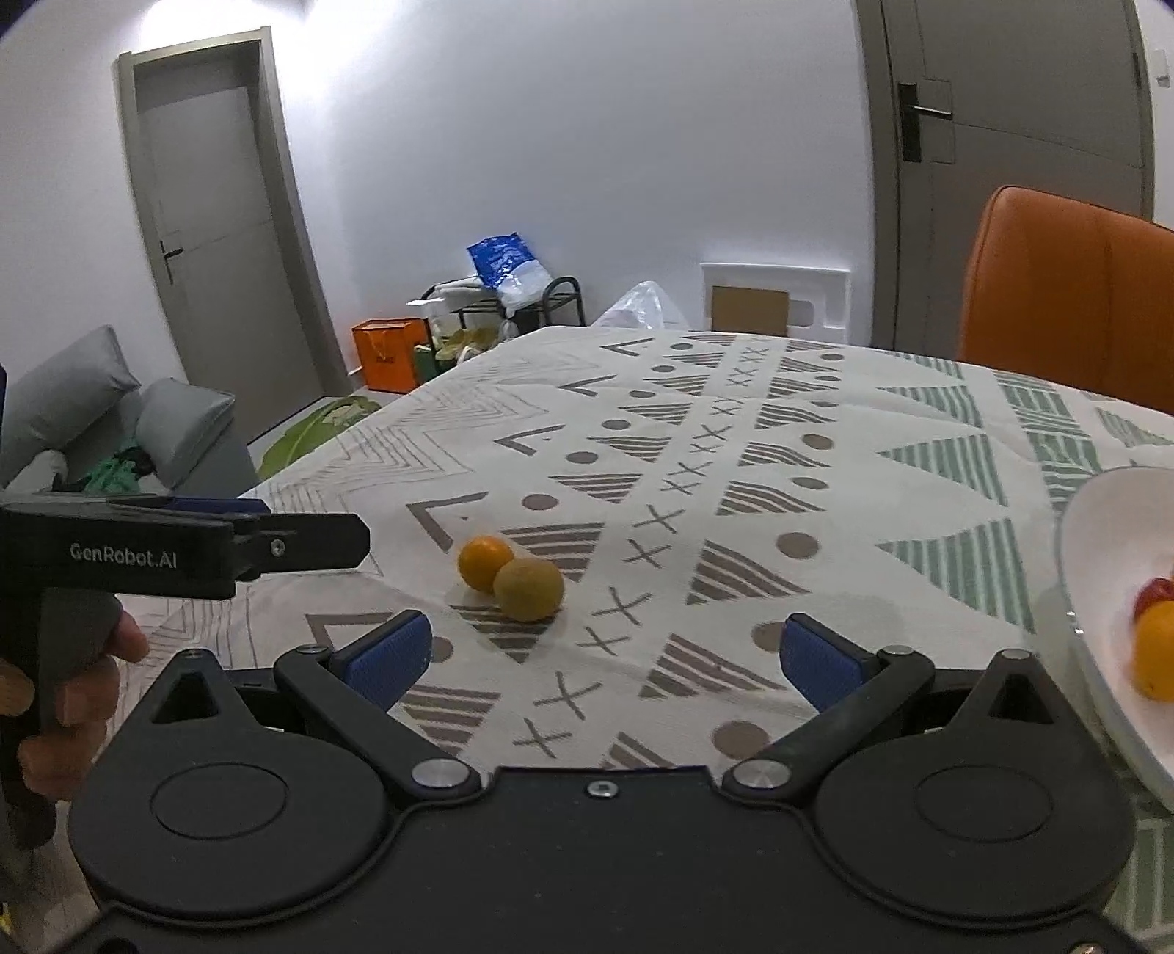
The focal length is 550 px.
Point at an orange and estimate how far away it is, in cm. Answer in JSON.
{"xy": [478, 561], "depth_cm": 22.9}
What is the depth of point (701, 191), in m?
1.489
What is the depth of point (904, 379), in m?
0.352
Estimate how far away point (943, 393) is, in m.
0.329
